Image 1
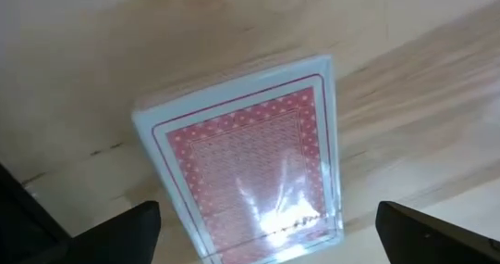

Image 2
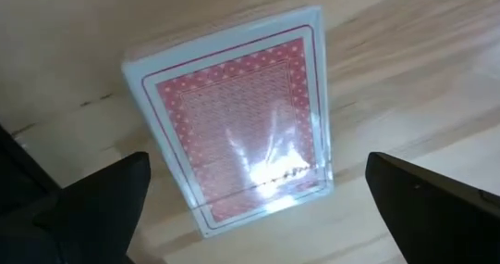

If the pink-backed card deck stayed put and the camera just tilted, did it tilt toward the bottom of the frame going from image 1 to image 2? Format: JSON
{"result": "yes"}
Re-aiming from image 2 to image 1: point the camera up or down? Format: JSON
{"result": "up"}
